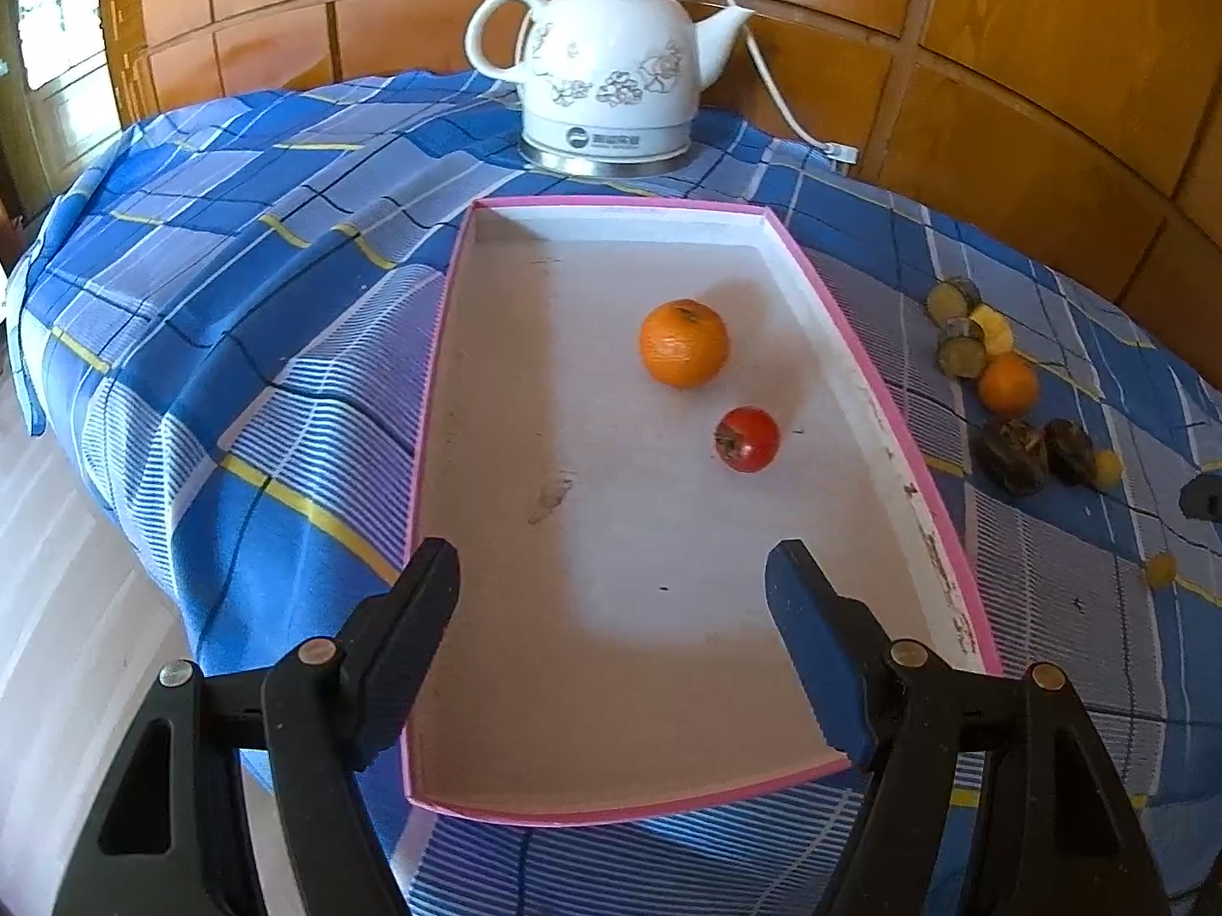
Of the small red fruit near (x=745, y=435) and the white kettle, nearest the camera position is the small red fruit.
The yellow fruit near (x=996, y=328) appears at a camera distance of twenty-eight centimetres.
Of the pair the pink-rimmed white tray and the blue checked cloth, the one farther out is the blue checked cloth.
